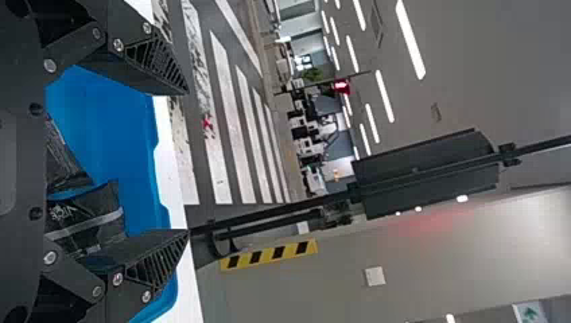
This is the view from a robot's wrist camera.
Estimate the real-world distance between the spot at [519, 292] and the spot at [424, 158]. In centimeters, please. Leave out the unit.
131
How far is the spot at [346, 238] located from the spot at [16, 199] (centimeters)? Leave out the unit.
225
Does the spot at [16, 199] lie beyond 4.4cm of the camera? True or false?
true
